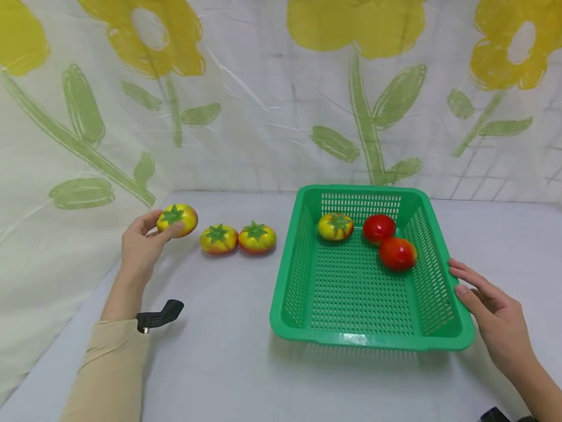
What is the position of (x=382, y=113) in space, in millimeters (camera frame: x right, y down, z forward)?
(200, -212, 522)

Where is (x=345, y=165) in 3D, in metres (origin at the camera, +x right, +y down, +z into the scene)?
(0.152, -0.118, 0.633)

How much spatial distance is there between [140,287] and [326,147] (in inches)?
17.81

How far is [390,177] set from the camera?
0.633 m

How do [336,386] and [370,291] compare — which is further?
[370,291]

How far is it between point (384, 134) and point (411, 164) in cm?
10.5

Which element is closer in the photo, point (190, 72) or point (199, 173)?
point (190, 72)

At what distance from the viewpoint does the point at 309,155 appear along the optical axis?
0.627 m

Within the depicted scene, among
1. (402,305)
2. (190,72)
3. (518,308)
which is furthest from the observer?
(190,72)

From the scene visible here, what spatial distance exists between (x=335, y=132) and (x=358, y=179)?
14.9 centimetres

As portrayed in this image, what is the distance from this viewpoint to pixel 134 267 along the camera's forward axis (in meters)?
0.457

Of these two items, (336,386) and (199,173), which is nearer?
(336,386)

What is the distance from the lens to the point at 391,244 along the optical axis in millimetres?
491

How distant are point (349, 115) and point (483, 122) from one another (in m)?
0.261

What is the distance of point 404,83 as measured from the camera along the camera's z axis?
0.474 metres

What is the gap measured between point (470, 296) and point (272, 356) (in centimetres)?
30.1

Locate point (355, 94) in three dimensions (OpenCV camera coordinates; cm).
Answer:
(14.2, -24.5, 51.0)

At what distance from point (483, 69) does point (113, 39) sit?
0.623 metres

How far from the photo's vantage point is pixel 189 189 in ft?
2.537

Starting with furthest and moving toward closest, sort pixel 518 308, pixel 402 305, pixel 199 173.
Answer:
1. pixel 199 173
2. pixel 402 305
3. pixel 518 308

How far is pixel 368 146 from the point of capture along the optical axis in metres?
0.585

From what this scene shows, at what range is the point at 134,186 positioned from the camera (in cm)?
64.8

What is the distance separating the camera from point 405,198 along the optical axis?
544 mm
